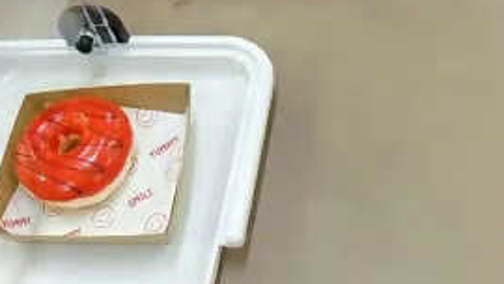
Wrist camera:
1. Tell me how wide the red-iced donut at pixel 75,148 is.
approximately 8.7 cm
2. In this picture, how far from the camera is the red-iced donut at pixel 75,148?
approximately 50.0 cm
